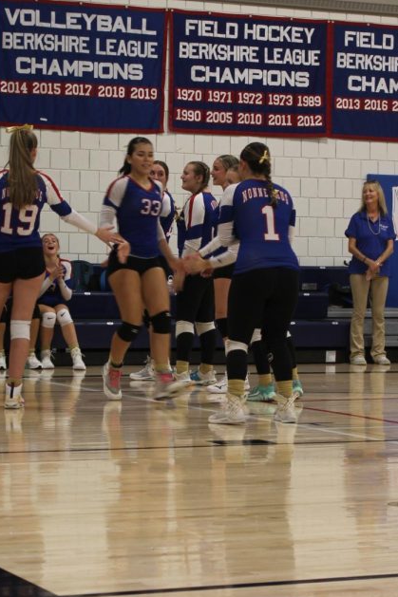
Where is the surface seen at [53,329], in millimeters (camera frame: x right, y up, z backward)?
(-1482, -320, -14675)

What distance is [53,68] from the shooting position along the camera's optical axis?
1615cm

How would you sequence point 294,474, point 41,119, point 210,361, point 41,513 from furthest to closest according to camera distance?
point 41,119
point 210,361
point 294,474
point 41,513

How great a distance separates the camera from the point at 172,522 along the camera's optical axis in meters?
5.24

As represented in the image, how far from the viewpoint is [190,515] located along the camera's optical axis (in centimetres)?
541

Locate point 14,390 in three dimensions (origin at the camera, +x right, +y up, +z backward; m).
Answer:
(-1.24, -0.62, -9.67)

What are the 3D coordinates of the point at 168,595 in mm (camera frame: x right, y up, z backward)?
(-85, -833, -3998)

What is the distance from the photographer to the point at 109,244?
9822 mm

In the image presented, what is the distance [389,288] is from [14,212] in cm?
896

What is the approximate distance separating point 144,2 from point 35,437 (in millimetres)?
9510

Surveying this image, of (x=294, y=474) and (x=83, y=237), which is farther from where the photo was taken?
(x=83, y=237)

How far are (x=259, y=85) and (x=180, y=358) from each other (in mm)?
6391

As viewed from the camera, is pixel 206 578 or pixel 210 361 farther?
pixel 210 361

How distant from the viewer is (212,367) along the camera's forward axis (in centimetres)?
1249

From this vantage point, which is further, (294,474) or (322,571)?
(294,474)

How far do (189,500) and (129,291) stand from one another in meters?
4.58

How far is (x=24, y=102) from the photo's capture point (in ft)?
52.6

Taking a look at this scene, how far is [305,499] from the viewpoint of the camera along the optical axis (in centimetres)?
585

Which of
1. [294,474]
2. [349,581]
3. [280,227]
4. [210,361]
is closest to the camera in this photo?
[349,581]

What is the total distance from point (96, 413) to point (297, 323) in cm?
684

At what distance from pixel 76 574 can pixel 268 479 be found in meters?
2.26

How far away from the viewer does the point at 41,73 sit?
52.8 ft

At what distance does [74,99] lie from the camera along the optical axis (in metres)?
16.3
